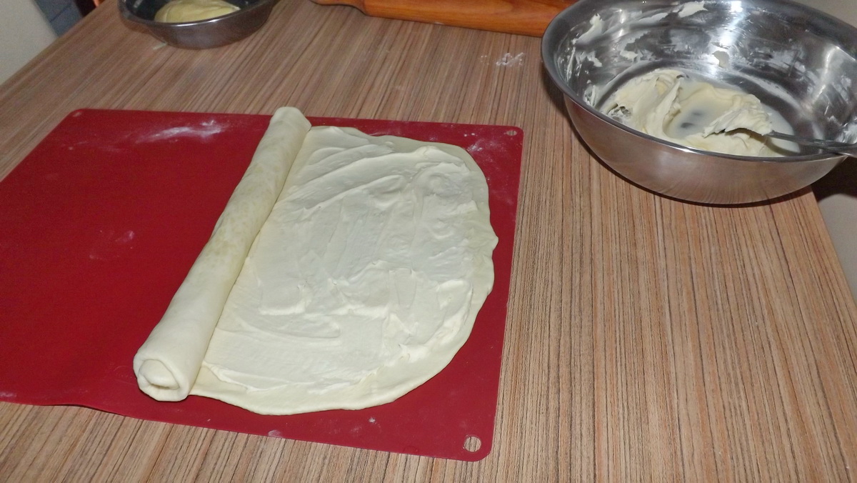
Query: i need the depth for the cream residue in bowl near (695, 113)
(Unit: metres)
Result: About 0.566 metres.
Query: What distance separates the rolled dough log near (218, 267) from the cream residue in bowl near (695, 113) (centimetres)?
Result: About 42.3 centimetres.
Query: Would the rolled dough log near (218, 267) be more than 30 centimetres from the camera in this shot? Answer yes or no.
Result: Yes.
